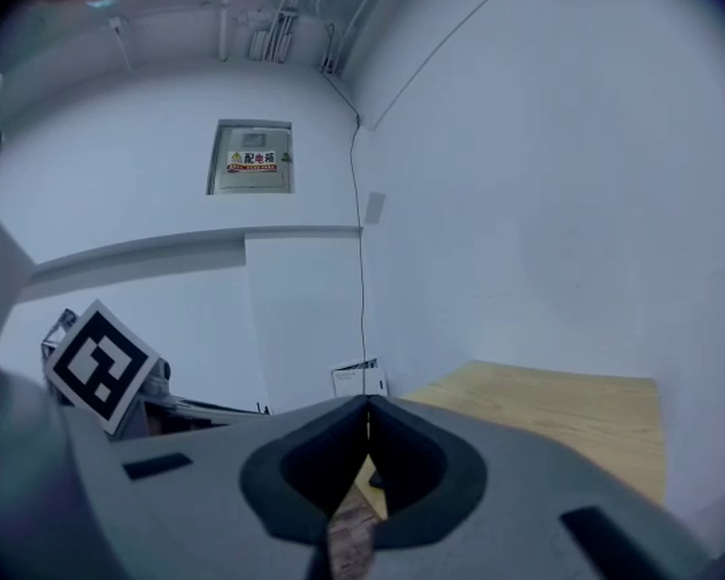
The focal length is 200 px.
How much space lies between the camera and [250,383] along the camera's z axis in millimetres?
930

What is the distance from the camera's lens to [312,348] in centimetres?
100.8

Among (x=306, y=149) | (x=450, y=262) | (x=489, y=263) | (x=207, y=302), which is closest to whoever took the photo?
(x=489, y=263)

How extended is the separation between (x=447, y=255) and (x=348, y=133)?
3.639ft

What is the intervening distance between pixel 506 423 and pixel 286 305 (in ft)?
3.19

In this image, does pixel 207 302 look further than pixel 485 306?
Yes

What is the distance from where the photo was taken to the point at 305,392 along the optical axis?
96.1 cm

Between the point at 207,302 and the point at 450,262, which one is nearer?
the point at 450,262

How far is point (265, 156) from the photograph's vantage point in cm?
101.0

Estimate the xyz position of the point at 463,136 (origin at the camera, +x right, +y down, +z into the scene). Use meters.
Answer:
(0.376, -0.584, 0.613)

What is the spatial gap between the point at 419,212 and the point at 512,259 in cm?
47.0

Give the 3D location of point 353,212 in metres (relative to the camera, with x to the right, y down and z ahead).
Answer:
(-0.051, -0.447, 1.135)

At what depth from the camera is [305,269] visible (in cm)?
104.7

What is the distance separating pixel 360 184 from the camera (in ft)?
3.73

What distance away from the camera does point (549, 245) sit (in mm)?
438

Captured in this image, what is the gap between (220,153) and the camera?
90.8 centimetres

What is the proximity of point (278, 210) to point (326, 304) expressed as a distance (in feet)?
1.81

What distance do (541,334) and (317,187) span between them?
1214mm

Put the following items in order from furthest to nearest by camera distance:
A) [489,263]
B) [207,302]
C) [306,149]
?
[306,149]
[207,302]
[489,263]

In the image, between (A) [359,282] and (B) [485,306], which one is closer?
(B) [485,306]

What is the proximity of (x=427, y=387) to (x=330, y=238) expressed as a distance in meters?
0.90

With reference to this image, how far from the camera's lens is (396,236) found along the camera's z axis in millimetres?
1043

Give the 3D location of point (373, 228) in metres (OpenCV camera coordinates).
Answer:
(0.068, -0.372, 1.205)
